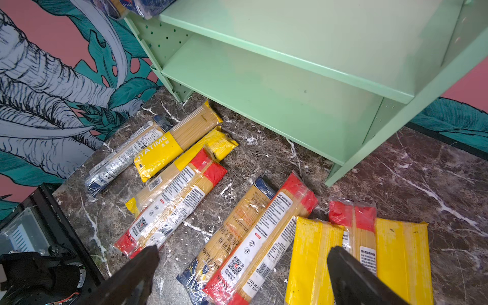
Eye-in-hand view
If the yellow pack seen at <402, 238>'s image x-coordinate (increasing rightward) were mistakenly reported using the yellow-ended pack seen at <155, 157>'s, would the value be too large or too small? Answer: too small
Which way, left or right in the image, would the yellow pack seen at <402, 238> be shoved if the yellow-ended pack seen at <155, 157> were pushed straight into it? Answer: right
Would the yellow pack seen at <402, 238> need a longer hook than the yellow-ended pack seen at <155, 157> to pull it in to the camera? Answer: no
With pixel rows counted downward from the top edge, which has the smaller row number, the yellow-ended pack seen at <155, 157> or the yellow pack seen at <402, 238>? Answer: the yellow-ended pack
